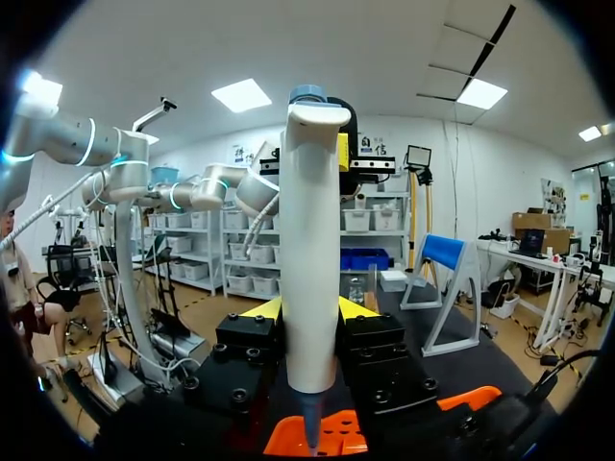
**Tell me the distance between the surface at [448, 214] and the surface at [468, 172]. Give it in metres.**
~0.8 metres

**Tell me the distance between the surface at [241, 248] and the surface at [361, 249]. Give it in metres.**
~1.6 metres

**Tell me the distance between the surface at [307, 76] and the surface at [388, 184]. Give it in metres.**
~1.5 metres

**Which is the more distant of the surface at [241, 248] and the surface at [388, 184]?**
The surface at [241, 248]

**Checking: how far is the surface at [468, 172] from my camera right now (metres)?**
~2.3 metres

**Quick one: the surface at [307, 76] or the surface at [361, 249], which is farther out from the camera?**
The surface at [361, 249]

**Compute the depth of the surface at [177, 103] in camera coordinates. Give it in metres.**
~1.9 metres

